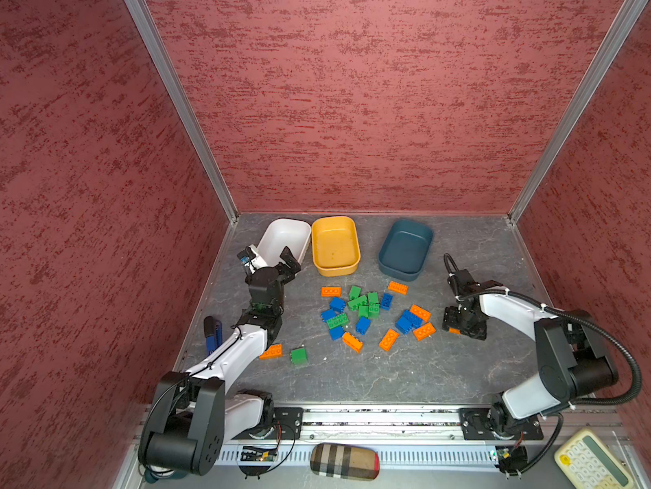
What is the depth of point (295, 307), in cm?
96.9
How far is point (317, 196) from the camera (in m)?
1.204
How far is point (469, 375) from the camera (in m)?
0.836
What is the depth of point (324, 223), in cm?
112.7
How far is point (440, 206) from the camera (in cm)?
124.4
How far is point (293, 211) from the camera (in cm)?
126.9
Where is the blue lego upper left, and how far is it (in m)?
(337, 304), 0.959 m
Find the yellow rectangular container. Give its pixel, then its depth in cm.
(335, 252), 110.6 cm
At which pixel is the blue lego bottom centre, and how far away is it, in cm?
(362, 324), 93.1 cm
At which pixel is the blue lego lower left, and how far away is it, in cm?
(335, 334), 90.9 cm
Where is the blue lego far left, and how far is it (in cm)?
(328, 314), 94.0 cm
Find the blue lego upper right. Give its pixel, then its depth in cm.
(387, 299), 97.2 cm
